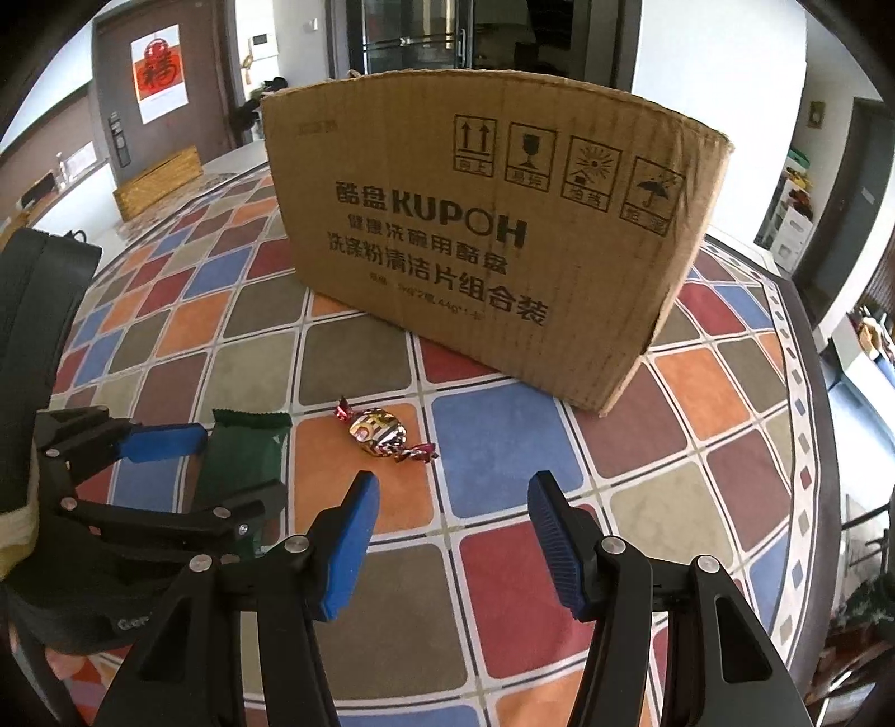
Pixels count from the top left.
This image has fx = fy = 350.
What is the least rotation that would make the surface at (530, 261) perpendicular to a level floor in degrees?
about 1°
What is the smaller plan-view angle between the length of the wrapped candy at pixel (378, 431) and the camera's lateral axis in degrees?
about 32°
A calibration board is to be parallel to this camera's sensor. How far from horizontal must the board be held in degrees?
about 40°
